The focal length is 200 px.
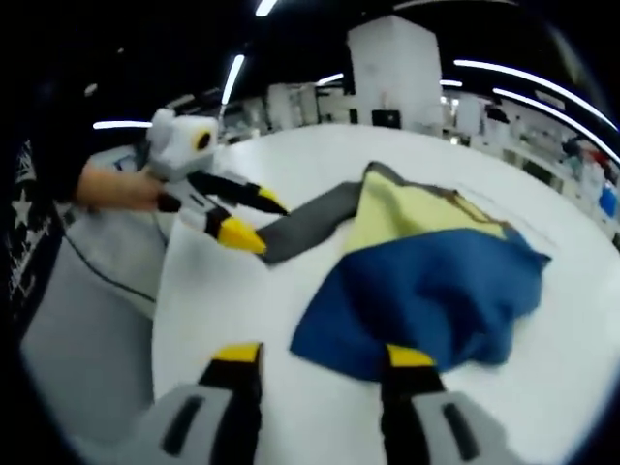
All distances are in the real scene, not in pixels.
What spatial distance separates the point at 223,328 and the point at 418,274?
16.7 cm

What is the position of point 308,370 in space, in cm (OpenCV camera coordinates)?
(-0.7, 8.5, 12.7)

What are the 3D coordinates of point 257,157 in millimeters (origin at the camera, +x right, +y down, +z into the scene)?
(-241, -371, 717)

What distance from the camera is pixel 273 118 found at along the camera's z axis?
4.596m

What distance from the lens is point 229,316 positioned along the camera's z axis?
0.559 ft

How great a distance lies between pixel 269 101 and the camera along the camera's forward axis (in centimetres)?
426.2

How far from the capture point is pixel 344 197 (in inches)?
12.25

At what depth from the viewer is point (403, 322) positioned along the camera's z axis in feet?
0.393

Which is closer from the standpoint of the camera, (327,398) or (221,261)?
(327,398)

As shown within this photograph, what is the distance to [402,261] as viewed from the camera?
13.1 cm

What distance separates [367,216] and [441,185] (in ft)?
0.787

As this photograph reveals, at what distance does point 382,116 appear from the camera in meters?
2.129

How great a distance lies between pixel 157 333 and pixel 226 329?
0.092 metres

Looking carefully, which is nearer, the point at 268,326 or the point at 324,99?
the point at 268,326

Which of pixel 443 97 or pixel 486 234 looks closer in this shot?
pixel 486 234

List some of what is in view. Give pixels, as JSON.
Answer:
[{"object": "cable", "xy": [107, 279]}, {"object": "pillar", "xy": [397, 68]}]

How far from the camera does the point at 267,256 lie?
23.2cm

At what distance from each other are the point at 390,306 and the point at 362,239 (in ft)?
0.329
